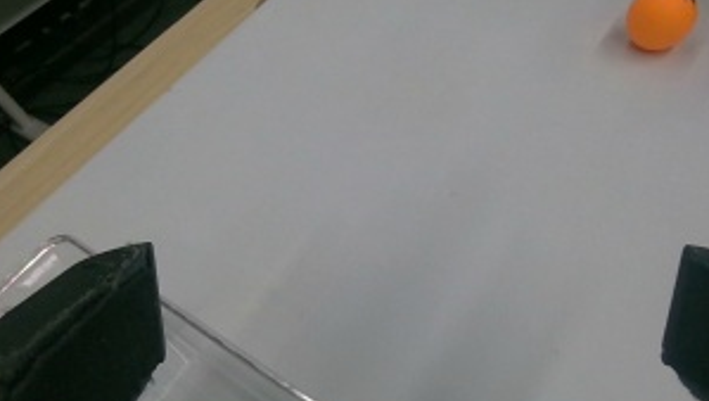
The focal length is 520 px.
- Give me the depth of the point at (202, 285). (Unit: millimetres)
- 299 mm
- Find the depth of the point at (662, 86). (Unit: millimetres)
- 324 mm
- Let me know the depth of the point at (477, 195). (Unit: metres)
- 0.301 m
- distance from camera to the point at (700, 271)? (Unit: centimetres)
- 7.2 cm
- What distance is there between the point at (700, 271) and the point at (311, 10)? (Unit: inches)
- 16.9 in
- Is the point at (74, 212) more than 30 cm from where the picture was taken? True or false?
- true
